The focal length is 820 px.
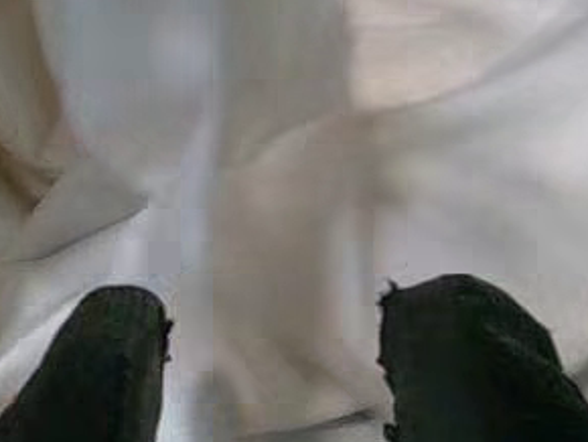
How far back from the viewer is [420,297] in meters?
0.094

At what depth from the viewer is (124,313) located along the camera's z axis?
0.289 feet

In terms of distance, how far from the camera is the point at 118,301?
91 millimetres

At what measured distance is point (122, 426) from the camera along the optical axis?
2.74 inches

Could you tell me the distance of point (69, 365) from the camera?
2.98 inches

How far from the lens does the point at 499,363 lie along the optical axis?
7.8cm

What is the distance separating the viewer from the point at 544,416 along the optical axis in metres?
0.071

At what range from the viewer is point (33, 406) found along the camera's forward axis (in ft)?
0.234
